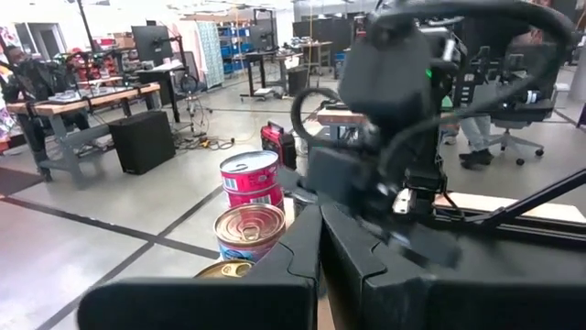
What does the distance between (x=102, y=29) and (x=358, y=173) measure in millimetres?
5632

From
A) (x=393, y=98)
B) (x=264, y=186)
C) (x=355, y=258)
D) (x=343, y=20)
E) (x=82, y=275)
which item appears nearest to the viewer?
(x=355, y=258)

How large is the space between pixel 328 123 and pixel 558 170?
2.456 meters

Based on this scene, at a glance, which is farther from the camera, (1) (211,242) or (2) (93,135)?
(2) (93,135)

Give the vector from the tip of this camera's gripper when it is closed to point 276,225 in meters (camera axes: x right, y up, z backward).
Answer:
(-0.033, -0.051, -0.249)

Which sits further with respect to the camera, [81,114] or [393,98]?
[81,114]

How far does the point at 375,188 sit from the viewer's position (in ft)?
0.708

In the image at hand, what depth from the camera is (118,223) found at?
236.8 centimetres

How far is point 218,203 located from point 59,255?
1145 mm

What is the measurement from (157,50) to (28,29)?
165.2 centimetres

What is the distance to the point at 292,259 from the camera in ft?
0.213

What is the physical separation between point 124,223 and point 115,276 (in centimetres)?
65.2

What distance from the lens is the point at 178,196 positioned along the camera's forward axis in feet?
8.963

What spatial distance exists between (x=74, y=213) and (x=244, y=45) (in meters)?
4.311

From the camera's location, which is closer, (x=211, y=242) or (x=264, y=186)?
(x=264, y=186)

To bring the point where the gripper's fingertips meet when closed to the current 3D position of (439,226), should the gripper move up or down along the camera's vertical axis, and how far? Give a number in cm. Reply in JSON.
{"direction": "down", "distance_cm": 12.2}

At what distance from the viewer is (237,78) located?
640.5cm

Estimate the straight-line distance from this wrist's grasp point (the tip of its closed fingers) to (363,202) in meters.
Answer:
0.115

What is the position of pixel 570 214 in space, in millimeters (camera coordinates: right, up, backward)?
(654, -112, -696)

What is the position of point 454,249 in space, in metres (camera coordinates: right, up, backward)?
(0.113, -0.058, -0.208)

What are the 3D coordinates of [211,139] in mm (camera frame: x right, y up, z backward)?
(-1168, 390, -4135)

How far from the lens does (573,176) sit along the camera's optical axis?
572 mm

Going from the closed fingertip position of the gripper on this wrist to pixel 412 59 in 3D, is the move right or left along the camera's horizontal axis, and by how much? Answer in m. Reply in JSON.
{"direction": "right", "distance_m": 0.068}

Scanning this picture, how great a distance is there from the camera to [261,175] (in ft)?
1.333

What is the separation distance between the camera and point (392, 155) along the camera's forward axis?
0.232 metres

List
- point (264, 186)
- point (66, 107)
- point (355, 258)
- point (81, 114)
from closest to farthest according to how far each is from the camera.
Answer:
1. point (355, 258)
2. point (264, 186)
3. point (66, 107)
4. point (81, 114)

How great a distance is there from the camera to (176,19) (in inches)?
200.45
